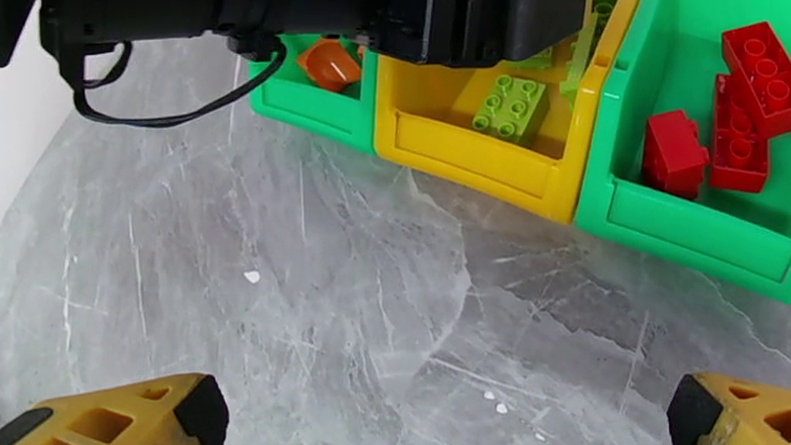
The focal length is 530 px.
Q1. If a sheet were pulled sideways across the picture so it covered the red lego at (774, 90) before the green lego at (511, 114), which side would it come from, left or right?
A1. Right.

Q2. Would moving the green lego at (511, 114) rightward in the camera view bring it horizontally closer to the red lego at (774, 90)?
A2. Yes.

